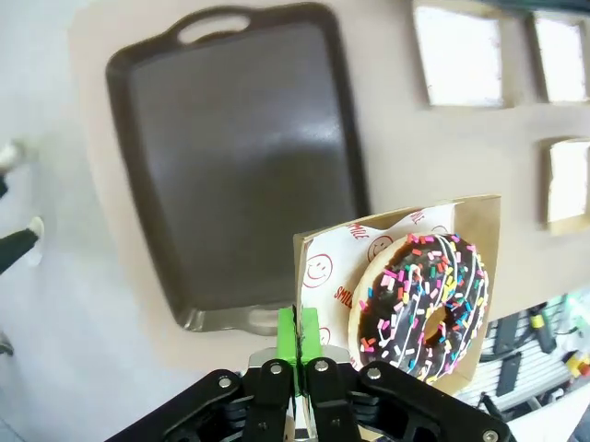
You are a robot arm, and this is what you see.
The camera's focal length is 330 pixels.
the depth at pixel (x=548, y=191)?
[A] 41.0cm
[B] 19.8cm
A

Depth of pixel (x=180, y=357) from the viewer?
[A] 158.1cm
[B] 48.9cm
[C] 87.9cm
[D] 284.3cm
B

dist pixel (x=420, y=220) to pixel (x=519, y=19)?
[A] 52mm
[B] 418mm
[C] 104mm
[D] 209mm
B

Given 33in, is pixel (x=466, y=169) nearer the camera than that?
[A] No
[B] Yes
B

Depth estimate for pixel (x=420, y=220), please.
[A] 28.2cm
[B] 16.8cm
B

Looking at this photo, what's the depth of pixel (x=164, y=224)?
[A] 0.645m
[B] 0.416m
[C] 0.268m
B

